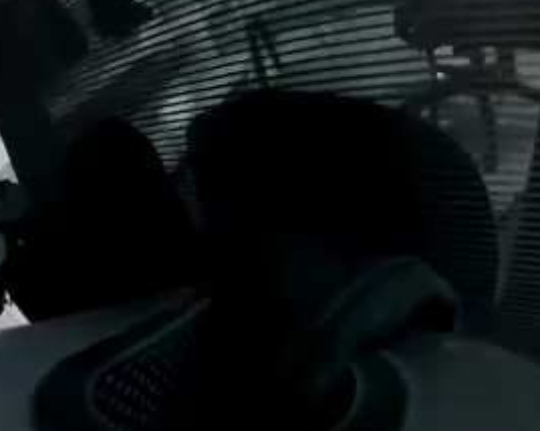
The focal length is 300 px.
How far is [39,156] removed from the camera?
0.709 ft

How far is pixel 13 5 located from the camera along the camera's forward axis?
0.485ft

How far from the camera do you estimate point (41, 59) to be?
0.169 m

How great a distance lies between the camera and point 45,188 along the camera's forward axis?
0.231 metres

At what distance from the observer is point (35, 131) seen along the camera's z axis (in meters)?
0.205

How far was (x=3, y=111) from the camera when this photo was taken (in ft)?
0.674
